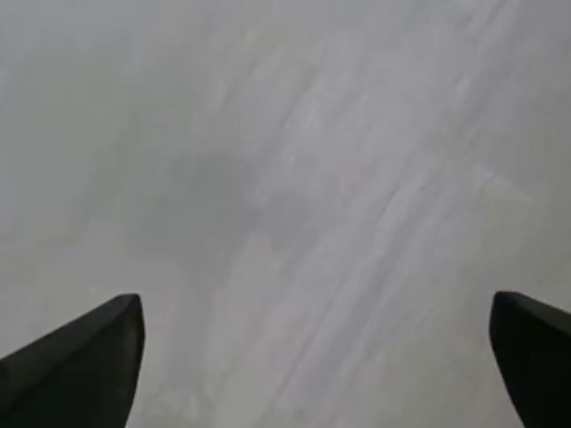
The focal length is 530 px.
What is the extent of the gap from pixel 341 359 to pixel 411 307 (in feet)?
0.160

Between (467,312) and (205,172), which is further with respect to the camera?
(467,312)

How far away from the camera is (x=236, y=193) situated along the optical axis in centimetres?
27.9

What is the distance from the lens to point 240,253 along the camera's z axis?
28.1 centimetres

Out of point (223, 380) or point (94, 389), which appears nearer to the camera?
point (94, 389)

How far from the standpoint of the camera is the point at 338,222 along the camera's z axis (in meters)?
0.287

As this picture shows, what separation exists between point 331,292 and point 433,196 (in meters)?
0.077

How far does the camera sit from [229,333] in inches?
11.09

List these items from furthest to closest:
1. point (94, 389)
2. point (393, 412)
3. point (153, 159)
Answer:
point (393, 412)
point (153, 159)
point (94, 389)

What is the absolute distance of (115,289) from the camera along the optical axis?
0.273m

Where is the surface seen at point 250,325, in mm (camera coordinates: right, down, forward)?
(-19, 60, 283)

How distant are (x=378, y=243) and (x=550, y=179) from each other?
10.6cm

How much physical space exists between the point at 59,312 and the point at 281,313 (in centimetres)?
11.8

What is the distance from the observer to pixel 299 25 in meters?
0.279

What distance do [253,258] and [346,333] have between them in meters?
0.067

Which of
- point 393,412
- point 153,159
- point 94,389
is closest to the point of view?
point 94,389

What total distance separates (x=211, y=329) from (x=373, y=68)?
16.5 centimetres

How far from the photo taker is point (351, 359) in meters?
0.292

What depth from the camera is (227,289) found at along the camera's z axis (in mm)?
280

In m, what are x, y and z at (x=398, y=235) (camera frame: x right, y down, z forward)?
(0.062, 0.012, 0.292)

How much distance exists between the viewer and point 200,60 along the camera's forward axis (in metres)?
0.273

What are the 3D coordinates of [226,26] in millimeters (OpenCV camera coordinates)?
(-31, -96, 274)

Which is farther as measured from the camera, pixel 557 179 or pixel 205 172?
pixel 557 179
